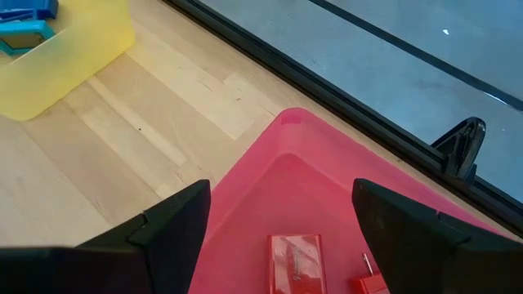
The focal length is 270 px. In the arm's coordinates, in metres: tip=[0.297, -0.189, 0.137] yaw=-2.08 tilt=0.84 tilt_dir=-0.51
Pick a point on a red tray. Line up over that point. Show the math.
Red tray: pixel (270, 188)
Spot straight below the gripper: (272, 238)
Gap right in the picture ≈ -0.001 m
Gap up in the picture ≈ 0.051 m
Picture right, in the arm's axes = (cos(yaw), sin(yaw)) = (cos(-2.08), sin(-2.08)) = (-0.487, -0.873)
Picture up, in the arm's axes = (-sin(yaw), cos(yaw)) = (0.873, -0.487)
Move = gap right · picture right + gap up · picture up = -0.001 · (-0.487, -0.873) + 0.051 · (0.873, -0.487) = (0.045, -0.024) m
New position = tip + move = (0.297, -0.189) + (0.045, -0.024) = (0.342, -0.213) m
Distance to move = √(0.045² + (-0.024)²) = 0.051 m
Lined up already (within 0.02 m)? 0.051 ≥ 0.02, so no
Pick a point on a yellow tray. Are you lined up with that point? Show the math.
Yellow tray: pixel (66, 56)
Spot straight below the gripper: (272, 238)
Gap right in the picture ≈ -0.216 m
Gap up in the picture ≈ 0.178 m
Picture right, in the arm's axes = (cos(yaw), sin(yaw)) = (cos(-2.08), sin(-2.08)) = (-0.487, -0.873)
Picture up, in the arm's axes = (-sin(yaw), cos(yaw)) = (0.873, -0.487)
Move = gap right · picture right + gap up · picture up = -0.216 · (-0.487, -0.873) + 0.178 · (0.873, -0.487) = (0.261, 0.102) m
New position = tip + move = (0.297, -0.189) + (0.261, 0.102) = (0.558, -0.087) m
Distance to move = √(0.261² + 0.102²) = 0.280 m
Lined up (within 0.02 m)? 0.280 ≥ 0.02, so no
